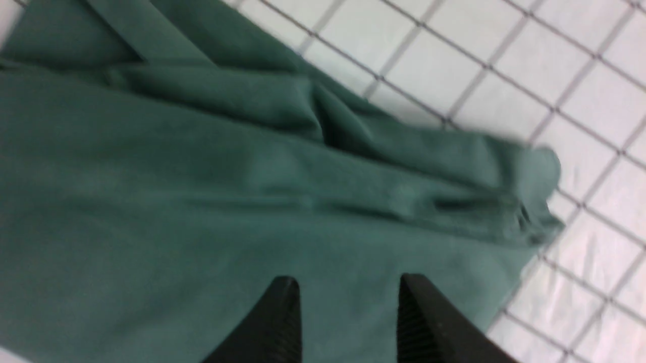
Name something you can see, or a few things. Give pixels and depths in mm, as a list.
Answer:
- cloth [202, 176]: 225 mm

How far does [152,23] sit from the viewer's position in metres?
0.247

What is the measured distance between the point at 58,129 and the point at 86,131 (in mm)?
17

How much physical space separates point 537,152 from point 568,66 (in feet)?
0.183

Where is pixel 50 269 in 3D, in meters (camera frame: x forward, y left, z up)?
(0.227, 0.139, -0.040)

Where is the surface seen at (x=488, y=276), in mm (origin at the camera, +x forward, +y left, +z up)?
(247, -84, -47)

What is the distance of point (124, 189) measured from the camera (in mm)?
232

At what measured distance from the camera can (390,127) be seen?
0.254 m

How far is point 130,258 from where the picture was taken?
0.751 ft

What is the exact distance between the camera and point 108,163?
23.4 centimetres

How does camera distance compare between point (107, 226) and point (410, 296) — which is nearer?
point (410, 296)

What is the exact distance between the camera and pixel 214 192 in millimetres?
224

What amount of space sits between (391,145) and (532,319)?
0.430ft

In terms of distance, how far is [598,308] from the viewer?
267 mm

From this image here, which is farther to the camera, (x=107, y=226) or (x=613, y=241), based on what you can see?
(x=613, y=241)

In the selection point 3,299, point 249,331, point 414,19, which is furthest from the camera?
point 414,19

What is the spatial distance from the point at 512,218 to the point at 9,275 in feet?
0.843

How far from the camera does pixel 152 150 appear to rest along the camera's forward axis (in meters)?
0.229
